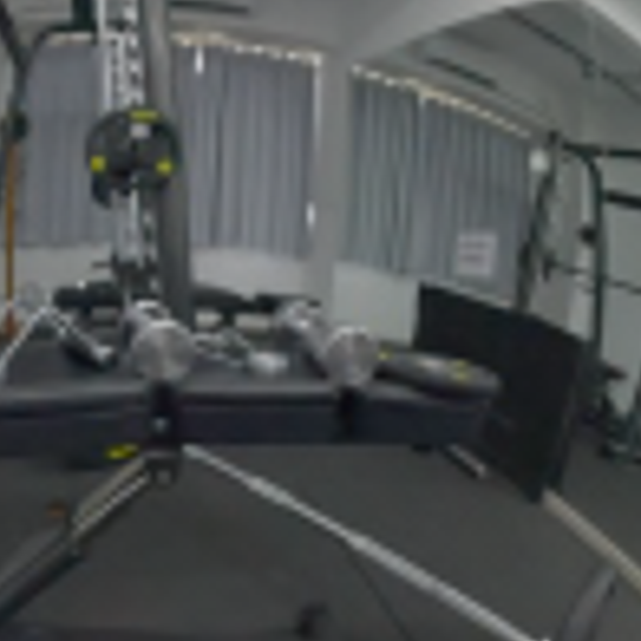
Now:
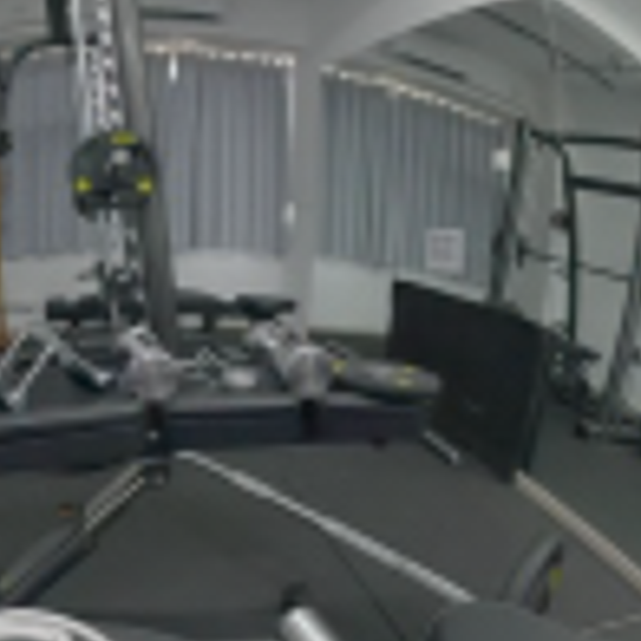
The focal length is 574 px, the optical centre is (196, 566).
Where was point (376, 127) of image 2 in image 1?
[404, 131]
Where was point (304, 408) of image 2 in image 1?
[343, 399]
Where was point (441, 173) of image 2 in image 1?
[469, 181]
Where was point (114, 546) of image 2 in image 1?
[113, 552]
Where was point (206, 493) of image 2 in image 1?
[216, 499]
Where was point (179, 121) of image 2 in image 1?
[204, 114]
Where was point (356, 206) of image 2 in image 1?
[381, 210]
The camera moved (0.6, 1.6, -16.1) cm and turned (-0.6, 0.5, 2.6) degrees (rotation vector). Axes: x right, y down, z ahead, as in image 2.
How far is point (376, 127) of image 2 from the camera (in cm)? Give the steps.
Same point in image 1: (404, 131)
Lens distortion: too large to triangulate
Depth by eye ~ 360.3 cm
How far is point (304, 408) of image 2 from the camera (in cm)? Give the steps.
Same point in image 1: (343, 399)
Lens distortion: too large to triangulate
Depth by eye ~ 86.2 cm
